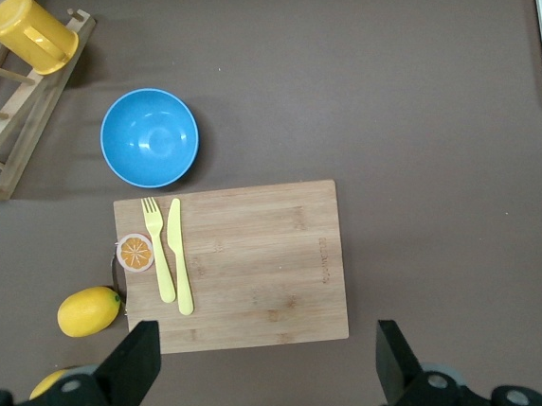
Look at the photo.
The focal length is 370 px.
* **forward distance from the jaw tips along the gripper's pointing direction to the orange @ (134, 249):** 371 mm
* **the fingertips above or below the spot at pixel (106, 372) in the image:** Above
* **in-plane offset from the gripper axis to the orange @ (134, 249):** Left: 223 mm, down: 59 mm
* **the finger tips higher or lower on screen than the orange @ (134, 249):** Lower
